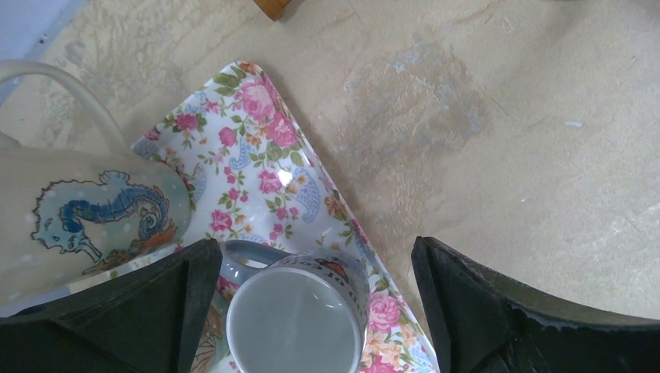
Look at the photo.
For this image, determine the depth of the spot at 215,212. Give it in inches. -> That's 10.5 in.
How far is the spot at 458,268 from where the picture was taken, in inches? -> The camera is 4.1 in from the spot at 458,268.
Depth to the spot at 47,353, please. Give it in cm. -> Estimated at 6.0 cm.
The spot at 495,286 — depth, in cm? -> The depth is 8.9 cm.
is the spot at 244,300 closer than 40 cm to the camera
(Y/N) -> Y
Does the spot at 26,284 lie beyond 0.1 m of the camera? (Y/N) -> Y
